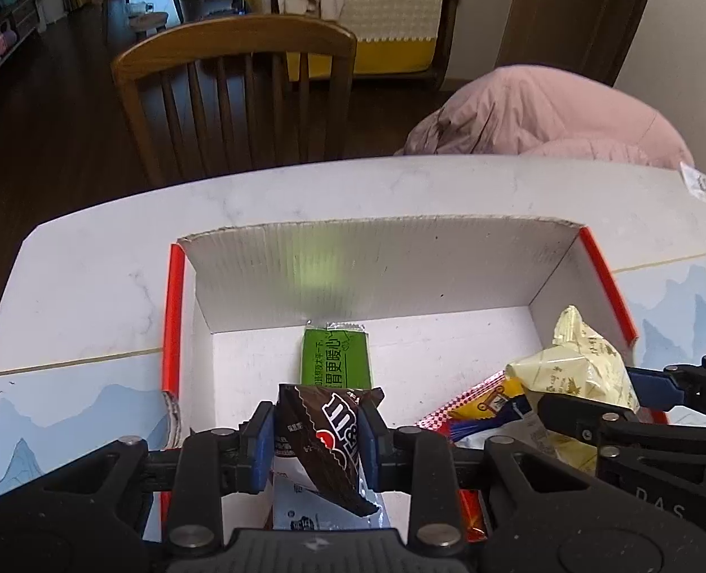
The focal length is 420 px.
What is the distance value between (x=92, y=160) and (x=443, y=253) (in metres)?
1.811

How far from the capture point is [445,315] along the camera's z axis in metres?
0.348

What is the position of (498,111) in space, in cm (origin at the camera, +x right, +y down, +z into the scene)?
(25.3, -30.2, 65.4)

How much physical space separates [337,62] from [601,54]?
2.212 m

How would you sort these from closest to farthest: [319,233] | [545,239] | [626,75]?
[319,233] < [545,239] < [626,75]

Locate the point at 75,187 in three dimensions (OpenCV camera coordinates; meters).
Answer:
(-1.128, -0.428, 1.437)

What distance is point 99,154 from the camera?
1566mm

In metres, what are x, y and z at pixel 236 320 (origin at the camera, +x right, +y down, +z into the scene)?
(-0.087, 0.025, 0.307)

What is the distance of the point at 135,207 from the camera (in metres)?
0.390

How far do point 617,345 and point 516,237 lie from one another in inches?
4.07

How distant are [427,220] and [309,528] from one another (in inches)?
7.42

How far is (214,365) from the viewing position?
30.2 centimetres

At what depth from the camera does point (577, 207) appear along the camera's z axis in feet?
1.504

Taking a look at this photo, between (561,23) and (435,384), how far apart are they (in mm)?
2409

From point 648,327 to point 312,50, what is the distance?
27.50 inches

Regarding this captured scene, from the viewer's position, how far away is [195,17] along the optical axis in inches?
102.39

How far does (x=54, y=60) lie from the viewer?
87.86 inches

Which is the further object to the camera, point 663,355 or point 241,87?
point 241,87

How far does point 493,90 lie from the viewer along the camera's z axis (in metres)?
0.639

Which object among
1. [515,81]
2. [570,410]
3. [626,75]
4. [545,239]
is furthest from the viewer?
[626,75]

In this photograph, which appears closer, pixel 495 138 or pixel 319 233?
pixel 319 233

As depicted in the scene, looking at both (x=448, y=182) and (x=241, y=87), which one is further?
(x=241, y=87)

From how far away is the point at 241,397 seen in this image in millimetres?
291
